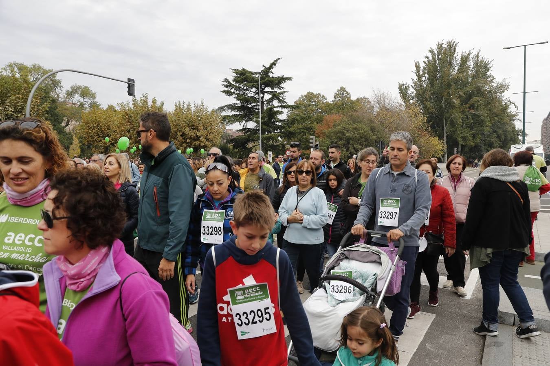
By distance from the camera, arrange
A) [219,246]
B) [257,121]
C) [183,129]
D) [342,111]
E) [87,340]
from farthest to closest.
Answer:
[342,111]
[257,121]
[183,129]
[219,246]
[87,340]

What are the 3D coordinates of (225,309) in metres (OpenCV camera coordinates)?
(-0.30, 0.76, 2.24)

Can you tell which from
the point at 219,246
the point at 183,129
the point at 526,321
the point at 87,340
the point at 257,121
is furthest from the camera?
the point at 257,121

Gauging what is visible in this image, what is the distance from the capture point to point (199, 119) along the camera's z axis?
3478cm

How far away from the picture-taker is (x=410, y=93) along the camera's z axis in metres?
50.2

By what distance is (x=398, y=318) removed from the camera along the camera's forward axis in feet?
13.1

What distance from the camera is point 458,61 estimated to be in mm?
47000

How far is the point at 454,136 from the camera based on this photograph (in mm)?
47938

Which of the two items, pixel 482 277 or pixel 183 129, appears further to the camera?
pixel 183 129

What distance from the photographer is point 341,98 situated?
68.4 meters

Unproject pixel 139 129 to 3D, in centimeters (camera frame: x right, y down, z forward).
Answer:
(-126, -50, 347)

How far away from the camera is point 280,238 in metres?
6.31

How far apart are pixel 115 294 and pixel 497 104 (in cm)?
5457

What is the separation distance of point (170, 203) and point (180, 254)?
521 mm

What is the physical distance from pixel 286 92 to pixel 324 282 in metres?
42.4

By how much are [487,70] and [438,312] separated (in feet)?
168

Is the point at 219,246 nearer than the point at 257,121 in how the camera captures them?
Yes

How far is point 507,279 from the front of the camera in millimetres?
4234

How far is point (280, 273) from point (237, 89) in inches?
1729

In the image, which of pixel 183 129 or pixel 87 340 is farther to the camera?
pixel 183 129

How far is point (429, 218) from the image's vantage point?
5.06 metres

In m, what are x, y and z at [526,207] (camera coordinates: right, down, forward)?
(2.89, 0.28, 4.30)

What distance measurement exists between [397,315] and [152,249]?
261cm
